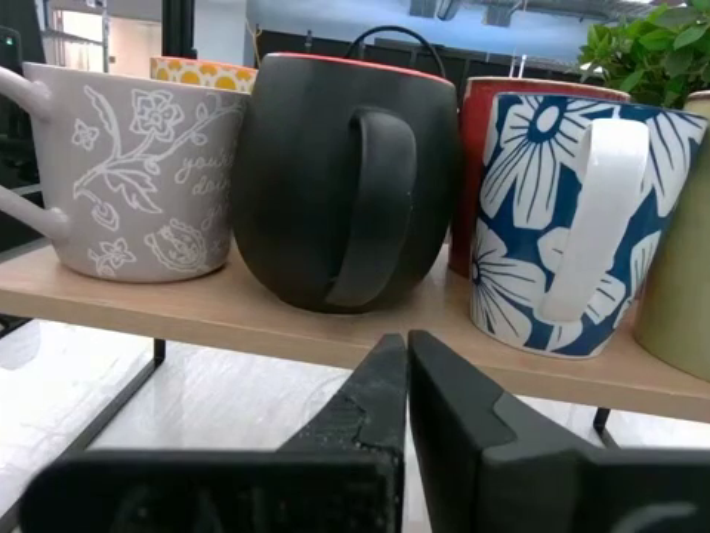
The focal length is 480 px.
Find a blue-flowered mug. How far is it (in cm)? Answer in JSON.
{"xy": [589, 157], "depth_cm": 15.3}
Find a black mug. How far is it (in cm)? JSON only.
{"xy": [345, 169], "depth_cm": 17.2}
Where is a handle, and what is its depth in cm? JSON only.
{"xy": [388, 141], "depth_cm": 15.2}
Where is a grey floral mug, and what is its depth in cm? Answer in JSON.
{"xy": [135, 135], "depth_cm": 18.7}
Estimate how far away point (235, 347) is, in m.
0.20
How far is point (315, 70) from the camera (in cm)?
17.3
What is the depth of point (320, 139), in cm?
17.3
